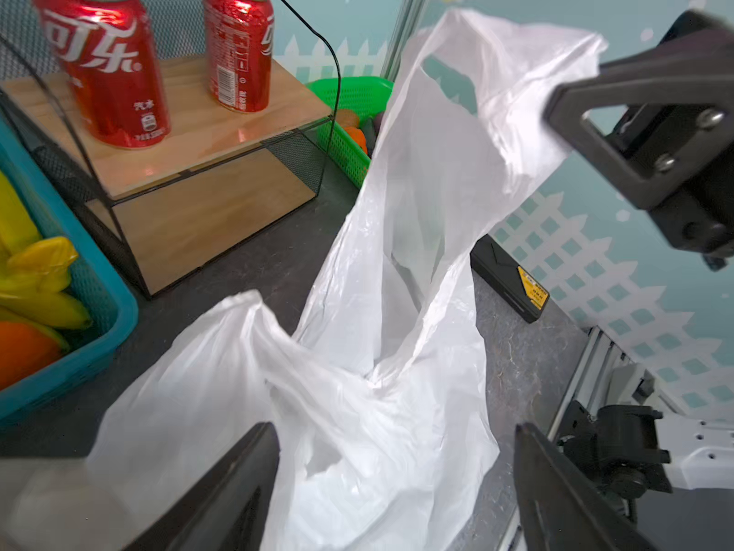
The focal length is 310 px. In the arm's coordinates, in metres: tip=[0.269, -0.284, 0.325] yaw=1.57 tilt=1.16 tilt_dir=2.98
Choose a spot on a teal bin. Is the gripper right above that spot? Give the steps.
Teal bin: pixel (44, 385)
Spot straight below the gripper: (288, 503)
Offset right in the picture ~ -0.198 m
Offset up in the picture ~ 0.061 m
Picture right, in the arm's axes = (cos(yaw), sin(yaw)) = (cos(1.57), sin(1.57)) = (0.001, 1.000)
Picture up, in the arm's axes = (-sin(yaw), cos(yaw)) = (-1.000, 0.001)
Move = offset right * picture right + offset up * picture up = -0.198 * (0.001, 1.000) + 0.061 * (-1.000, 0.001) = (-0.061, -0.198) m
Target = tip + move = (0.269, -0.284) + (-0.061, -0.198) = (0.208, -0.482) m
Distance to move = sqrt((-0.061)**2 + (-0.198)**2) = 0.207 m
Lined up (within 0.02 m)? 0.207 >= 0.02, so no
